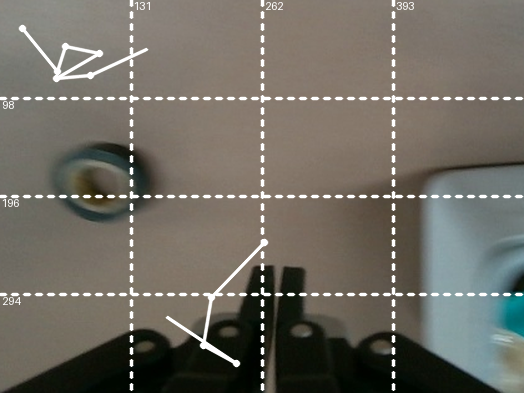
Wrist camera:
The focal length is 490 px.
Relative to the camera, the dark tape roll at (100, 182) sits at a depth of 0.315 m.
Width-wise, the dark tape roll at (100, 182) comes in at 0.054 m.
